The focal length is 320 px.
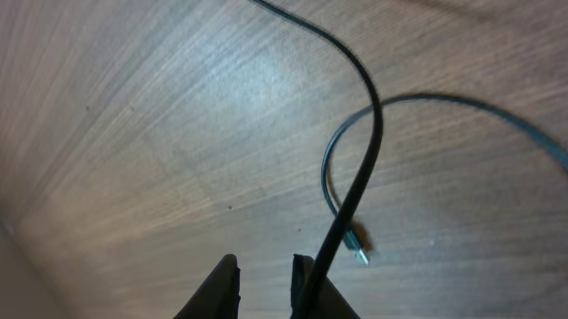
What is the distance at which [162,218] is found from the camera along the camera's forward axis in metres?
0.36

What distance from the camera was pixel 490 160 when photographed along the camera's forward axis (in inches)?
7.05

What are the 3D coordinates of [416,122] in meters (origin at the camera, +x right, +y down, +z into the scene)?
(0.077, -0.022, 0.189)

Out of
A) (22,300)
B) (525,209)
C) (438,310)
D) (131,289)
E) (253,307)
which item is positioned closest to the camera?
(525,209)

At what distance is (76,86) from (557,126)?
1.321ft

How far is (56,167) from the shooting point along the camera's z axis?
431 mm

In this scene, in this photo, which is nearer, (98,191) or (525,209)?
(525,209)

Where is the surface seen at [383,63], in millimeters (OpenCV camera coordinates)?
(57, -55, 183)

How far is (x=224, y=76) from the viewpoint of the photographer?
237 mm

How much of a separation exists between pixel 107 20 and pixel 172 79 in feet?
0.27

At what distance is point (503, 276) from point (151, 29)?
30.5cm

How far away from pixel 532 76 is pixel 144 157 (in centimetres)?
31.4

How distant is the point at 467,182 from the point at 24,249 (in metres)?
0.85

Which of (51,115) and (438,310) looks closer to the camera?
(438,310)

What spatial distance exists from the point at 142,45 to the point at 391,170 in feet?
0.73

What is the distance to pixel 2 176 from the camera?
550 mm

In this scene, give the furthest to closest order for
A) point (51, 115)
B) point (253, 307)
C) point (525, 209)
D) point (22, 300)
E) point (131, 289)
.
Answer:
point (22, 300) > point (131, 289) > point (51, 115) > point (253, 307) > point (525, 209)

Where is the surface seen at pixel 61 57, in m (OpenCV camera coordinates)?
(-0.236, -0.108, 0.323)

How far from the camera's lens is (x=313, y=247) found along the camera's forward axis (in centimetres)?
26.7

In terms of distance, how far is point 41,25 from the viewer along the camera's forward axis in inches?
12.44

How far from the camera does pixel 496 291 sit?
0.688 feet

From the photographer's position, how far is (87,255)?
0.51 m
